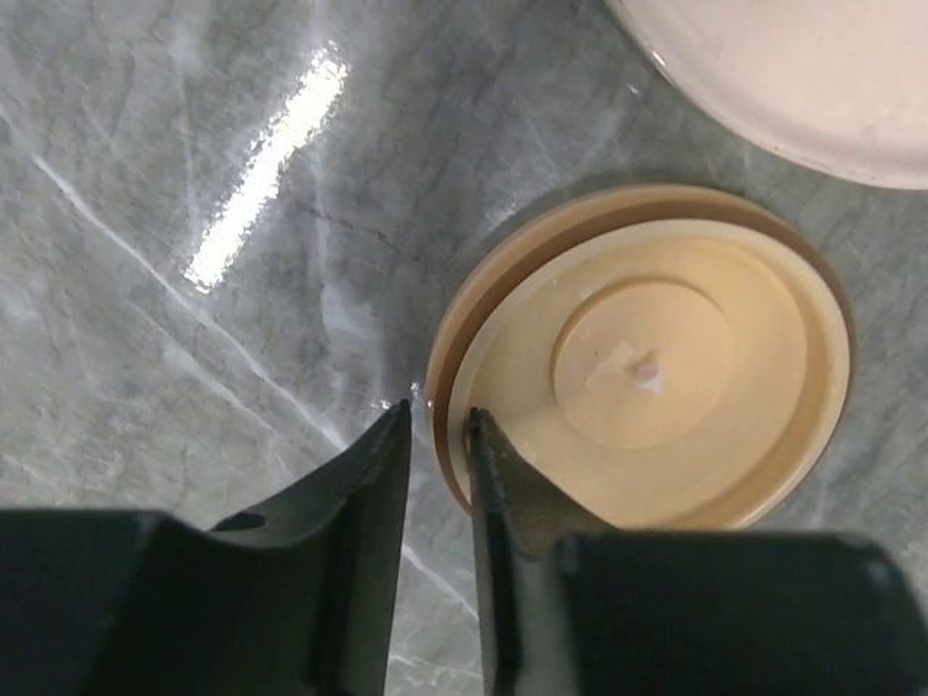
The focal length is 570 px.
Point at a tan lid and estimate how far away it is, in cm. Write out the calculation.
Pixel: (661, 366)
Edge pixels: (442, 322), (847, 388)
Size in pixels = √((847 − 442)² + (388 − 322)²) = 410 px
Actual size ≈ 11.0 cm
Distance = focal length × actual size / size in pixels = 570 × 11.0 / 410 = 15.3 cm
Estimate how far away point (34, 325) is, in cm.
13.9
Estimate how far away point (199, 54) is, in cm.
11.7
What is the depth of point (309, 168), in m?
0.13
